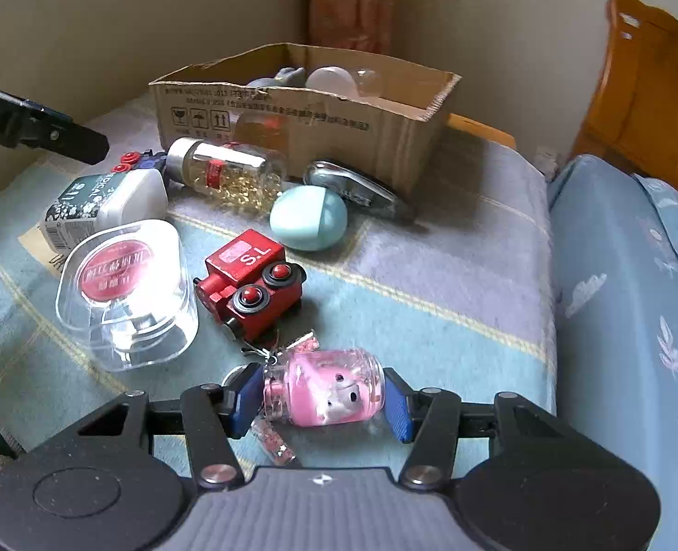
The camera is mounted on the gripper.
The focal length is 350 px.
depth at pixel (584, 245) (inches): 25.6
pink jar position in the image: (323, 392)
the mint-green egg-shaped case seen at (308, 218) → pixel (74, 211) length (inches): 6.3
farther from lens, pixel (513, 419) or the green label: green label
